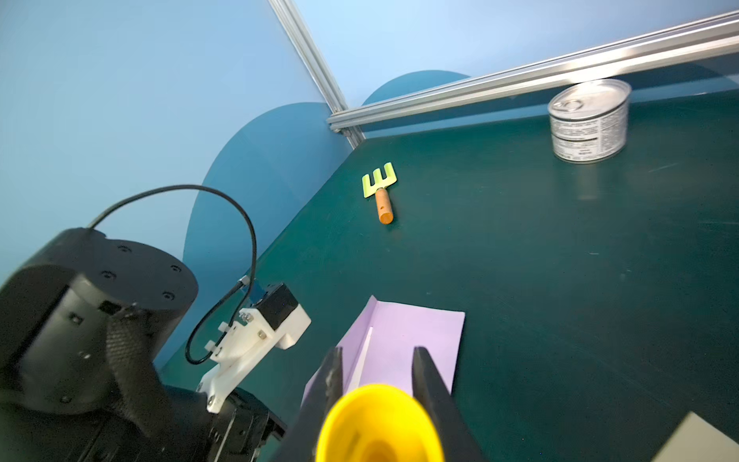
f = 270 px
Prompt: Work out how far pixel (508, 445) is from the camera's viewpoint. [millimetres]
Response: I'd estimate 206 millimetres.

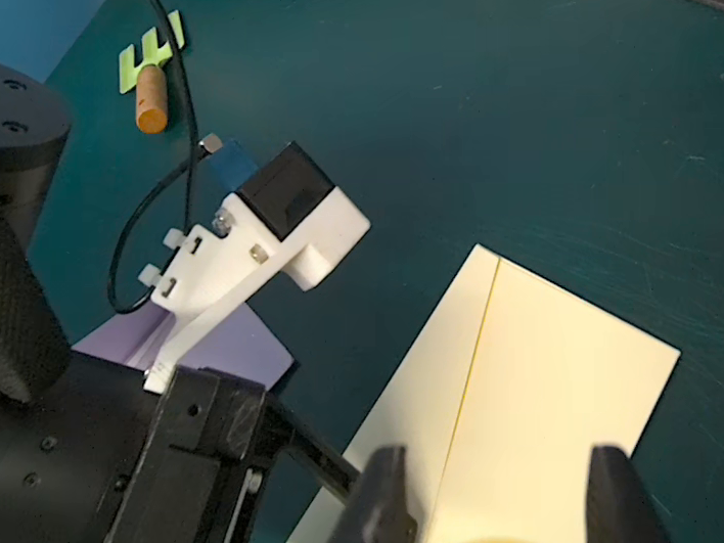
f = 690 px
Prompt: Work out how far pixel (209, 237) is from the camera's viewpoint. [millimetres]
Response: I'd estimate 272 millimetres.

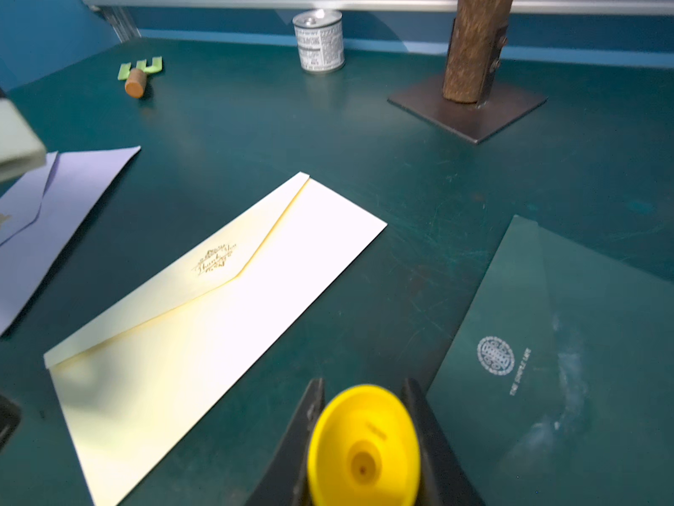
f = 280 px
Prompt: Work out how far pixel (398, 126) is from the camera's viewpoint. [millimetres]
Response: I'd estimate 340 millimetres.

